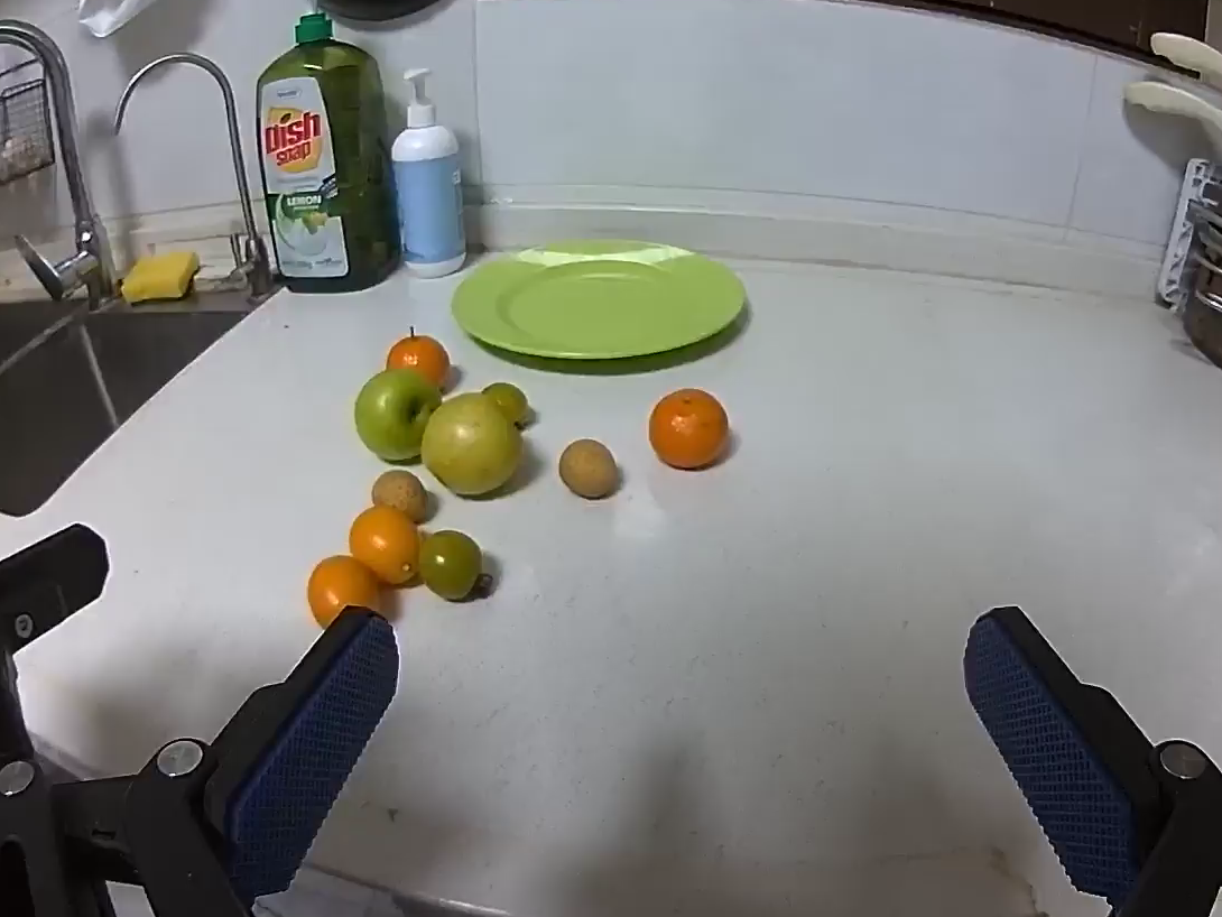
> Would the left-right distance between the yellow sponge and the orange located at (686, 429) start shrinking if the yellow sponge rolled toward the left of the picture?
no
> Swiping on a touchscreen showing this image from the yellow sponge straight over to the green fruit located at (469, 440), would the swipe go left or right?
right
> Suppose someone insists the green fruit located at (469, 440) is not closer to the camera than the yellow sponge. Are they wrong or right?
wrong
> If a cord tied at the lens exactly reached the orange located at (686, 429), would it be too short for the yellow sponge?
yes
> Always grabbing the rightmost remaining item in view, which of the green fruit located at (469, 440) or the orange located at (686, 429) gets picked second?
the green fruit
